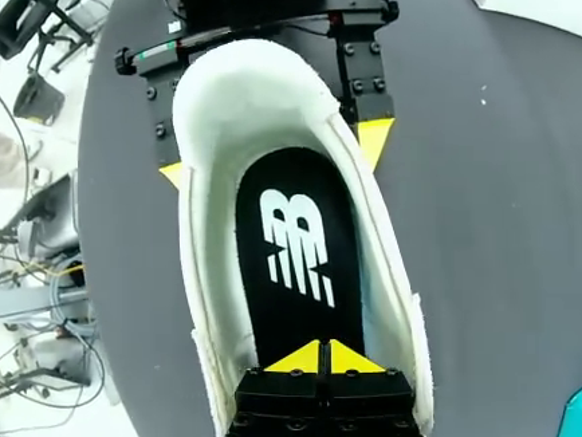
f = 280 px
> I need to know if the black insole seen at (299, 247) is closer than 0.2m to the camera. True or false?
True.
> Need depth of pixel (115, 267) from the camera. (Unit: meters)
0.189
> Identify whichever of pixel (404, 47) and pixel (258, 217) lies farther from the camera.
pixel (404, 47)
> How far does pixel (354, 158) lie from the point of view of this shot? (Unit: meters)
0.091
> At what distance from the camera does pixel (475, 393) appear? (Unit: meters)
0.148
